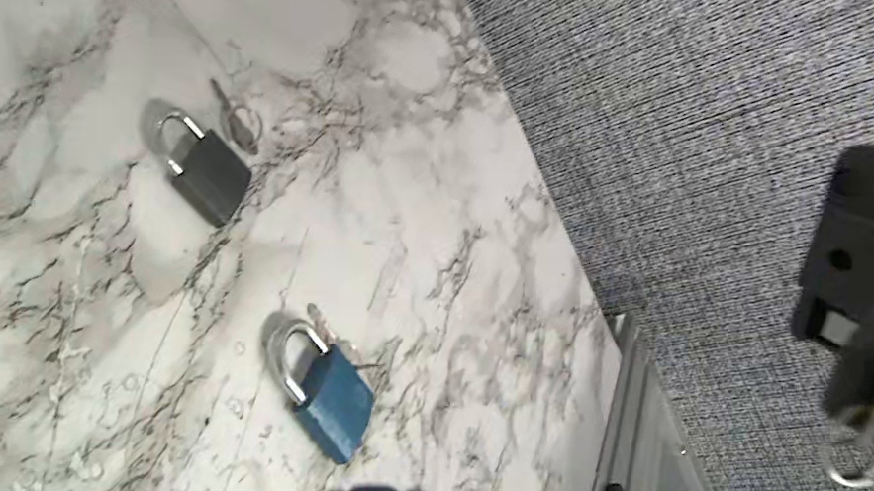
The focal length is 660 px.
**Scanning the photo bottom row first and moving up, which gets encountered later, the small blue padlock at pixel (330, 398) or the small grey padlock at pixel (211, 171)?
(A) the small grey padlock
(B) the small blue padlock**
A

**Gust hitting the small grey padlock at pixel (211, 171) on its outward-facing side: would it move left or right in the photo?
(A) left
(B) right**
B

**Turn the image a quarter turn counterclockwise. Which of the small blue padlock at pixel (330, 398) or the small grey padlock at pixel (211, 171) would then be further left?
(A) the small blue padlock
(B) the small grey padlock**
B

